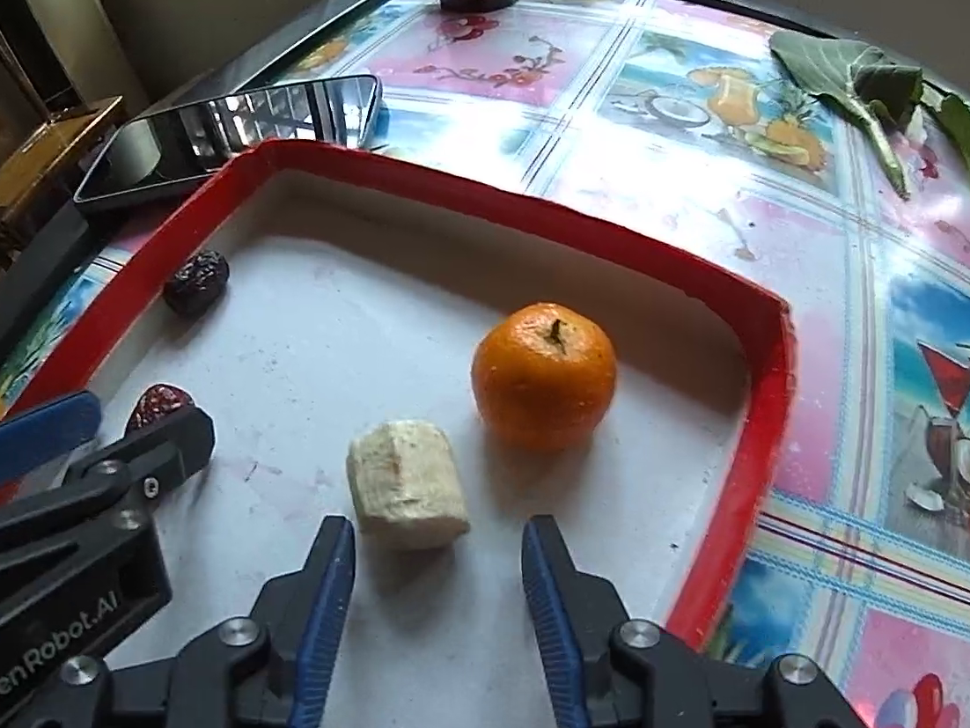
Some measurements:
### Jaw opening for the orange at pixel (546, 367) in cm?
3.5 cm

### Can you measure the orange at pixel (546, 367) to the phone at pixel (159, 156) in cm?
23.9 cm

### The phone at pixel (159, 156) and the orange at pixel (546, 367): which is further from the camera?
the phone

